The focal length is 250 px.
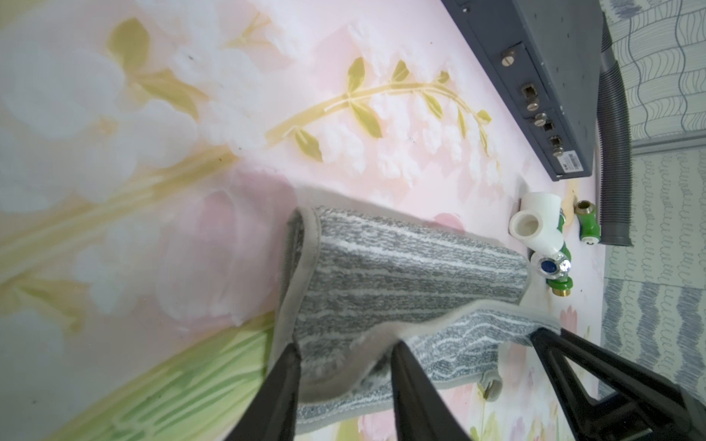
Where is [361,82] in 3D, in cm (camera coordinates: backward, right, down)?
(-16.7, 0.6, -8.7)

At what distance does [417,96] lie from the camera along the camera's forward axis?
0.663 feet

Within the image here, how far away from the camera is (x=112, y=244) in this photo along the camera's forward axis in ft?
0.308

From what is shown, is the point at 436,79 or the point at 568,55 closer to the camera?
the point at 436,79

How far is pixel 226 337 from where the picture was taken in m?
0.118

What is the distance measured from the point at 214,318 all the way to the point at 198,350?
0.013 m

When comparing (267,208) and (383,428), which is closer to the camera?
(267,208)

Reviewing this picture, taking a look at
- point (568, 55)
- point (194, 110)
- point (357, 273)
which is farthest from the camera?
point (568, 55)

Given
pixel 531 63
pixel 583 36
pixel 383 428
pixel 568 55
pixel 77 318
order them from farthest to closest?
pixel 583 36, pixel 568 55, pixel 531 63, pixel 383 428, pixel 77 318

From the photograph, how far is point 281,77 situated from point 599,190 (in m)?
0.779

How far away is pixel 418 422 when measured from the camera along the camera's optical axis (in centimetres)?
6.7

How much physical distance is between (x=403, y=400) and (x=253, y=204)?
99 mm

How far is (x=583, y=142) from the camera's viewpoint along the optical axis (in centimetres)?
33.6

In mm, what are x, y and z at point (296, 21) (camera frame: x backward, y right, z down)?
(-139, -32, -105)

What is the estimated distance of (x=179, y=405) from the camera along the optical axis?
10.7cm

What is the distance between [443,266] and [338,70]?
14.2 centimetres

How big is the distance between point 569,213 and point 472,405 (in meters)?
0.377

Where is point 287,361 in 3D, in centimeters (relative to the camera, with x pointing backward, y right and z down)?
(-8.3, -2.1, 4.3)

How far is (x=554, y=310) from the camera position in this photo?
39.8 centimetres

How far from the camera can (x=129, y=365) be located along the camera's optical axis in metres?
0.097

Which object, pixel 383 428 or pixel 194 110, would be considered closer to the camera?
pixel 194 110

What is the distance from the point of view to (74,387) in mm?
88

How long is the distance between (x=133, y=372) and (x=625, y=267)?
3.136 feet
